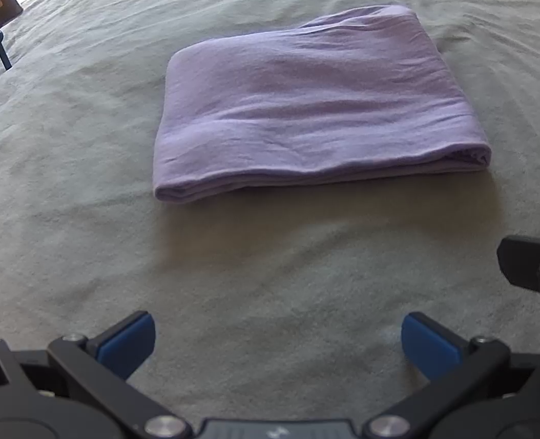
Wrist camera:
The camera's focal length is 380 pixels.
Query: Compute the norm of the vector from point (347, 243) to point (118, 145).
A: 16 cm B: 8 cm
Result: A
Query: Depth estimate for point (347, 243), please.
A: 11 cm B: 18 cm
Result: B
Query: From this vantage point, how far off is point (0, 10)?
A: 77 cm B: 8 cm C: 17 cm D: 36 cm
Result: D
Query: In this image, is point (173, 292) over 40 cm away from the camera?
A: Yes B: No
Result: B
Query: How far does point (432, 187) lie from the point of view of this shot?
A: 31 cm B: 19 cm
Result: B
